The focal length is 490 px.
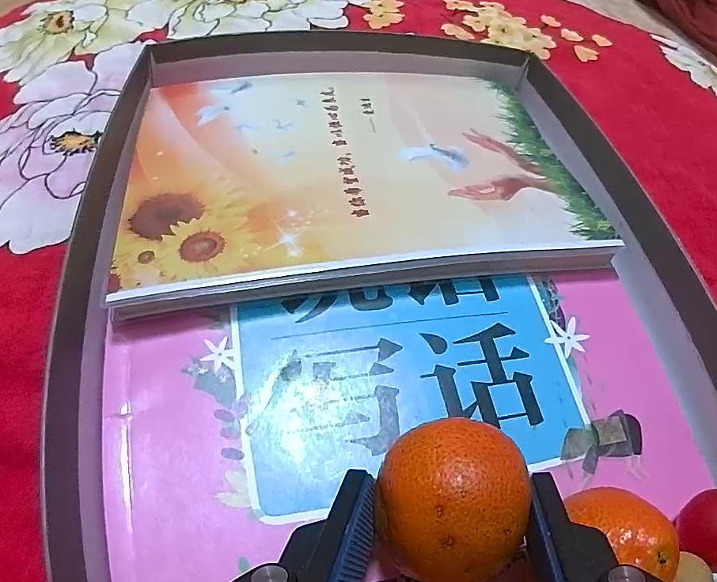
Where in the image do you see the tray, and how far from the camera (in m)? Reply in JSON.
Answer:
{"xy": [76, 324], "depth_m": 0.137}

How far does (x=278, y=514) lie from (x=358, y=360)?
5.6 cm

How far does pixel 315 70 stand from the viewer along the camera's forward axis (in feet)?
0.819

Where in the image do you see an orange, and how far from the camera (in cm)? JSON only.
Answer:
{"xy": [453, 500], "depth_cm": 9.1}

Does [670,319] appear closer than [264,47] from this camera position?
Yes

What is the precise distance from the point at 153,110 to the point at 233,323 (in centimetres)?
13.2

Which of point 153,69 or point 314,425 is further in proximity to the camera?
point 153,69

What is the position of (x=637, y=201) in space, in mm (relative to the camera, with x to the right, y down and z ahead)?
(125, -45, 196)

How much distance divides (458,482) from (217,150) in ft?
0.564

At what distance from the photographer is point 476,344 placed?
0.167 m

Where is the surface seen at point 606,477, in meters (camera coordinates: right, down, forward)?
(0.083, 0.062, 0.141)

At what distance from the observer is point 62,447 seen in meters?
0.112

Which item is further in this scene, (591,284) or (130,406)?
(591,284)

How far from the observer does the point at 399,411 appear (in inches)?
5.88

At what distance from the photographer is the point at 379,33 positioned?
0.252 metres

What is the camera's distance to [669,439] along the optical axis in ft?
0.498

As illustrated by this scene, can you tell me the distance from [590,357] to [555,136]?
0.132 m

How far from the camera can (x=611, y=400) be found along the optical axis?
6.28 inches

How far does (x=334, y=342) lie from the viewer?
0.162 m
